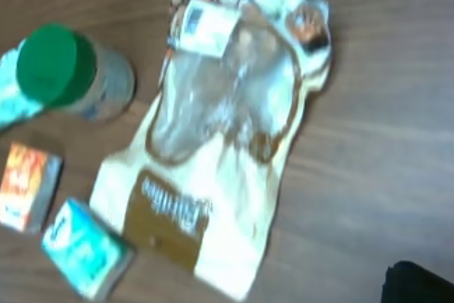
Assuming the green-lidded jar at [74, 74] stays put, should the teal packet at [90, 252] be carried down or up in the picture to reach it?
up
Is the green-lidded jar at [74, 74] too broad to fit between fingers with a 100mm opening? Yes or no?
No.
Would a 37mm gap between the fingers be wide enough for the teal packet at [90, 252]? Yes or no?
No.
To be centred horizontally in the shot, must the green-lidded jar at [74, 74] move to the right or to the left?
right
